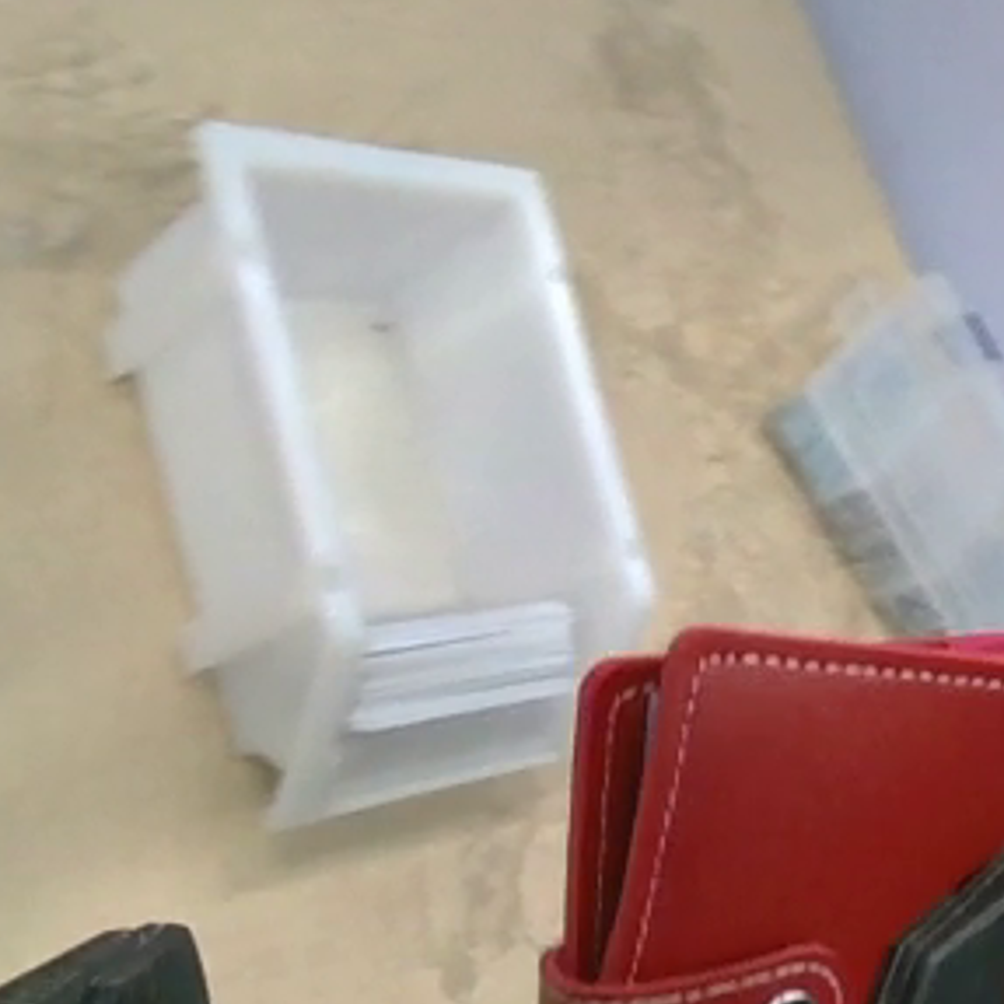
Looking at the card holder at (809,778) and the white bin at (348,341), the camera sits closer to the card holder.
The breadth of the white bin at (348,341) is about 131 mm.
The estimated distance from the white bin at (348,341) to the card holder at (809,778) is 356 mm.
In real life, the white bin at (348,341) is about 186 mm long.
